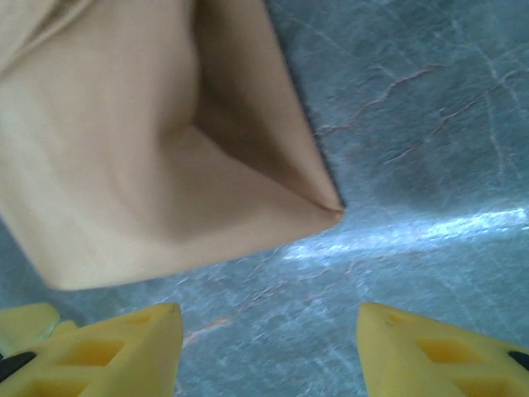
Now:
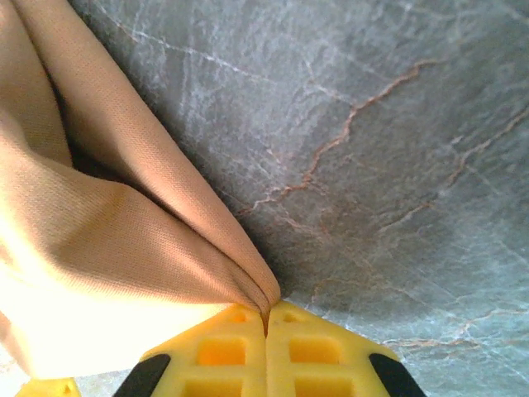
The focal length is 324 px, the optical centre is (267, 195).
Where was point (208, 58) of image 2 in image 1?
[318, 32]
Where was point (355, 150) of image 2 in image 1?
[386, 107]
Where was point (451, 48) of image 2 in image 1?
[451, 60]
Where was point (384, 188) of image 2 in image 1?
[396, 134]
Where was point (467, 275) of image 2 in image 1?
[426, 198]
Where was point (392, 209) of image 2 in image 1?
[396, 148]
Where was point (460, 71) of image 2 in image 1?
[452, 73]
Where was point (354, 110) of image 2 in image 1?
[394, 82]
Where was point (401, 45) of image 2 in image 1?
[429, 53]
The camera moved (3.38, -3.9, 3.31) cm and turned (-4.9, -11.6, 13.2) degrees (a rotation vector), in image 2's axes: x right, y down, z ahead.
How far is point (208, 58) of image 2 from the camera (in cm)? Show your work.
In image 1: (318, 32)
Lens distortion: small
Corrected for the turn = (318, 32) rotated by (4.9, 11.6, -13.2) degrees = (345, -29)
Disparity in x = 345 - 208 = 137 px
Pixels from centre = 345 - 267 = 78 px
Depth = (focal length × move right - pixels from centre × move ahead) / disparity = (324 × 3.38 - 78 × 3.31) / 137 = (1095.12 - 258.18) / 137 = 836.94 / 137 = 6.1 cm
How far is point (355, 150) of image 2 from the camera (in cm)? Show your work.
In image 1: (386, 107)
Lens distortion: small
Corrected for the turn = (386, 107) rotated by (4.9, 11.6, -13.2) degrees = (442, 30)
Disparity in y = 30 - 150 = -120 px
Pixels from centre = 30 - 195 = -165 px
Depth = (focal length × move down - pixels from centre × move ahead) / disparity = (324 × (-3.9) - (-165) × 3.31) / (-120) = (-1263.6 - (-546.15)) / (-120) = -717.45 / (-120) = 6.0 cm
